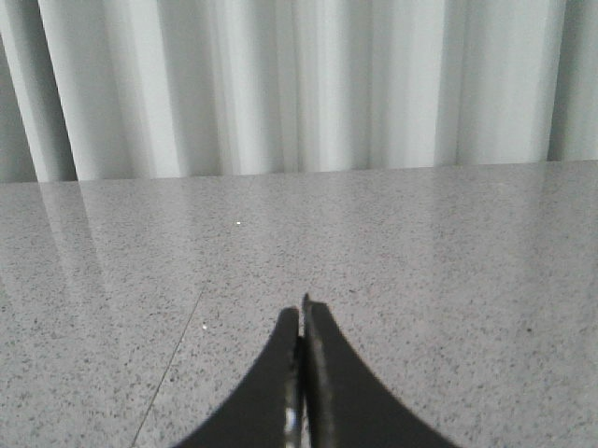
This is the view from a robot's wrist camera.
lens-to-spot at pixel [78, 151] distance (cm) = 71.6
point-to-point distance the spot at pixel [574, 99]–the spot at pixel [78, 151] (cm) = 75.5
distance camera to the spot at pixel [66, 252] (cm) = 46.9
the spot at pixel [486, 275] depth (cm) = 38.2
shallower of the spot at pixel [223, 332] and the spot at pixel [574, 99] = spot at pixel [223, 332]
